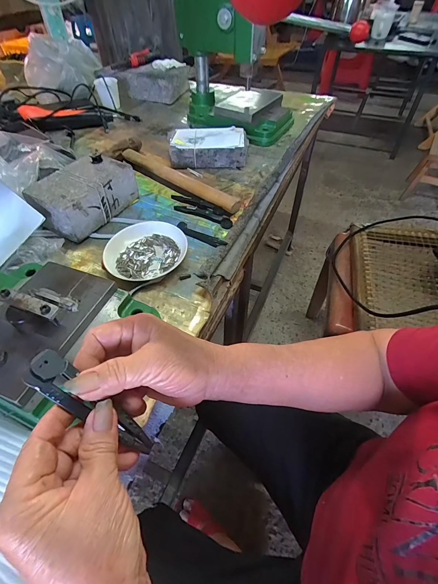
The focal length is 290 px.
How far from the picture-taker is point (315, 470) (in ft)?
1.270

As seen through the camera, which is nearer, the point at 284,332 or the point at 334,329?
the point at 334,329

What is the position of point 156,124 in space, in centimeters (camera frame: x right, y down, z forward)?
(-15.0, -40.5, 70.5)

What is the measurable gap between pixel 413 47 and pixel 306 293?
41.56 inches

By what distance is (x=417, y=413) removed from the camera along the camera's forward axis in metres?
0.260

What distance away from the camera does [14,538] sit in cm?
14.1

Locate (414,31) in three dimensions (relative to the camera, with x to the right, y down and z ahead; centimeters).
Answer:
(80.6, -107.4, 120.5)

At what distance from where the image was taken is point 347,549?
24.8cm

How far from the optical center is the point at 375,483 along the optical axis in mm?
256

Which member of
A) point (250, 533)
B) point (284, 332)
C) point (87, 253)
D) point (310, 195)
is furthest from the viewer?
point (310, 195)

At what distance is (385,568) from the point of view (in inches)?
7.82

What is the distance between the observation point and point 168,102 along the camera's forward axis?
2.566 ft

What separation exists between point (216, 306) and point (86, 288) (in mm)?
164

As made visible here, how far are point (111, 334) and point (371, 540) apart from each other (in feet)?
0.795

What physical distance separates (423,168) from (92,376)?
4.856 ft

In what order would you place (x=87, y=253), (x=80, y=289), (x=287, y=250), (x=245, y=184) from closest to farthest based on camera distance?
1. (x=80, y=289)
2. (x=87, y=253)
3. (x=245, y=184)
4. (x=287, y=250)

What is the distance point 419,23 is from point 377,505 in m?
1.791

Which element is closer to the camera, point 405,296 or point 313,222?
point 405,296

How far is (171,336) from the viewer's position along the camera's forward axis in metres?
0.216

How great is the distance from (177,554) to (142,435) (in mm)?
221

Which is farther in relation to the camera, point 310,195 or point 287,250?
point 310,195

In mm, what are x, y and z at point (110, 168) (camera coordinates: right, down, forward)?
(-175, -200, 471)

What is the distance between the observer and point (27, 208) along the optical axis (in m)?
0.418
